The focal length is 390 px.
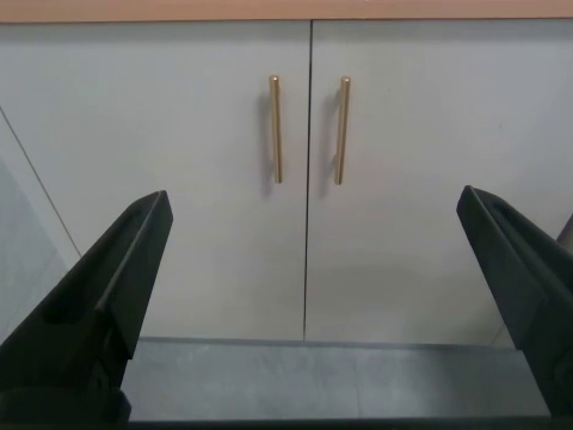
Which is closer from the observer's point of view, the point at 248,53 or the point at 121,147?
the point at 248,53

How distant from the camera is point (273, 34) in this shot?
400 mm

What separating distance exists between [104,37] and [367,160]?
33.6cm

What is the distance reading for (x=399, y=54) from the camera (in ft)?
1.357

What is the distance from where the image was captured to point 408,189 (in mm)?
548

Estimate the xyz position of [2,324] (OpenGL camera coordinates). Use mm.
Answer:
(-408, -157, -549)

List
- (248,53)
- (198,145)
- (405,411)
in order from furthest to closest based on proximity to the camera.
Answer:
(405,411) → (198,145) → (248,53)

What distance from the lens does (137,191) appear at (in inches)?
21.62

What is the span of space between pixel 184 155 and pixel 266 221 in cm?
15.9

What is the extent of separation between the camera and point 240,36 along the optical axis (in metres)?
0.402

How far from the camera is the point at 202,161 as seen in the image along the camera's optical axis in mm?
512

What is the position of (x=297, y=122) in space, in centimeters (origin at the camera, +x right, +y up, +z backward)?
(1.3, 11.3, -47.3)

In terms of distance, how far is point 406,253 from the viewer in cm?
64.7

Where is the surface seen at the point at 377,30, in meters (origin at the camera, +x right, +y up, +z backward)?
(0.093, 0.189, -0.396)

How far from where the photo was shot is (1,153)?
1.668 ft

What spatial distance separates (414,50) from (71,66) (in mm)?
375

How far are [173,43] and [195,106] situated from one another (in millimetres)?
74

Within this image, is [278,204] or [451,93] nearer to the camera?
[451,93]

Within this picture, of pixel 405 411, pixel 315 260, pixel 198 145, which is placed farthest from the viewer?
pixel 405 411

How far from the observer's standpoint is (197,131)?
48.2 centimetres

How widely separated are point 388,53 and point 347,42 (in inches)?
1.82

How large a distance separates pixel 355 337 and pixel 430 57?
60.7 centimetres
